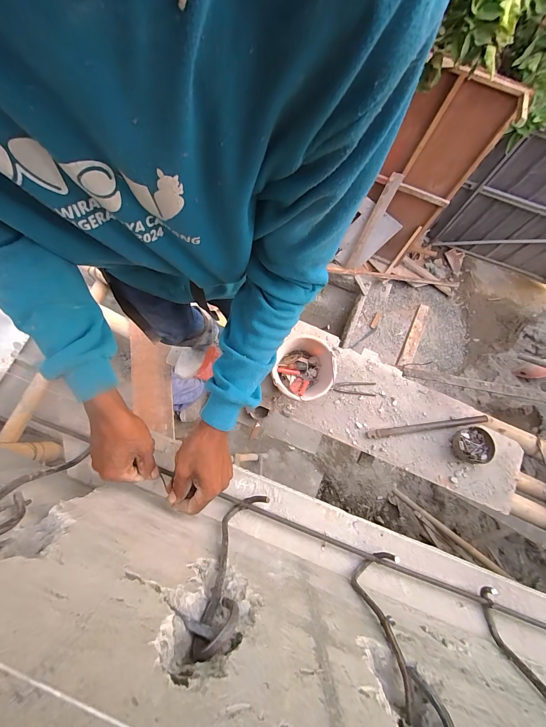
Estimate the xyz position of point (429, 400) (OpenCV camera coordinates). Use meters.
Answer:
(0.643, 0.153, 1.270)

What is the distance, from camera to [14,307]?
316 mm

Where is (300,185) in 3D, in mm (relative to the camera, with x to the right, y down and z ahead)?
(20, -126, 221)

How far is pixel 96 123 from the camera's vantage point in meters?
0.168

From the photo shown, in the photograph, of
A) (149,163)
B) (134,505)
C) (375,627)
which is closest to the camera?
(149,163)

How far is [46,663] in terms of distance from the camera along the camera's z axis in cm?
17.1

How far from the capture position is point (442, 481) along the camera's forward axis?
3.922 feet

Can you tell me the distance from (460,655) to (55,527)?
48.1 cm

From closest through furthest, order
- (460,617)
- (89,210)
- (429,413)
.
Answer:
1. (89,210)
2. (460,617)
3. (429,413)

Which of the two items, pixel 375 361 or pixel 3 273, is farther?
pixel 375 361

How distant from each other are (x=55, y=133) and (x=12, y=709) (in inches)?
11.57

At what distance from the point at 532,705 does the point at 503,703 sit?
0.048 meters

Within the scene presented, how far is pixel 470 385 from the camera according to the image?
45.71 inches

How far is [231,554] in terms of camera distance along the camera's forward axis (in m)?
0.373

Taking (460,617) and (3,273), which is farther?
(460,617)

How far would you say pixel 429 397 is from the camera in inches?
49.98

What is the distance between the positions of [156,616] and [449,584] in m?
0.452

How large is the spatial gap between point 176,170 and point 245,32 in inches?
3.10

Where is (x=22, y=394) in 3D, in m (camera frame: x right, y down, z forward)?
(-1.068, 0.134, 1.322)

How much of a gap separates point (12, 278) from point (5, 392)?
1.351 metres

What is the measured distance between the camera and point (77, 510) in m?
0.343

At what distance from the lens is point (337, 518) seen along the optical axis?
1.650 feet
